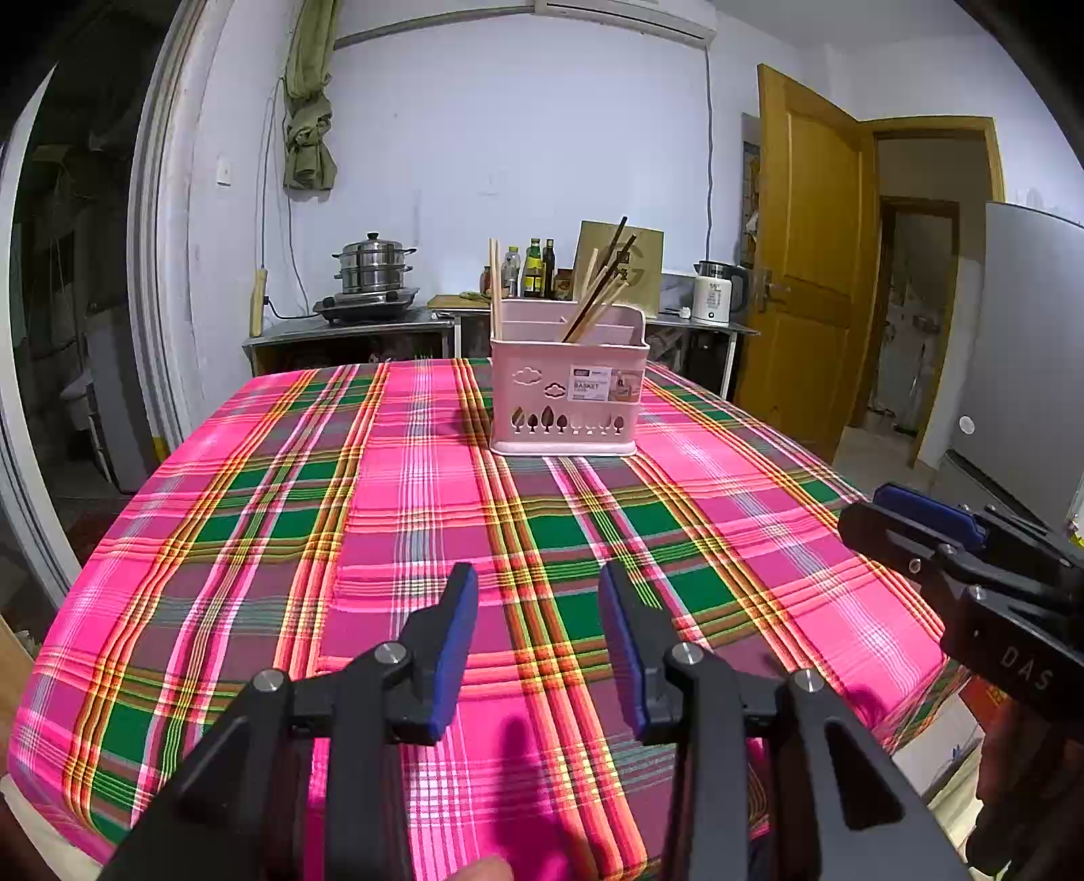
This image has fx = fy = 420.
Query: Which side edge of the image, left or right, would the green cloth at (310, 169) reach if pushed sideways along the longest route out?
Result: right
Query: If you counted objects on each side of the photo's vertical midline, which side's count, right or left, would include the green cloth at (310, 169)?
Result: left
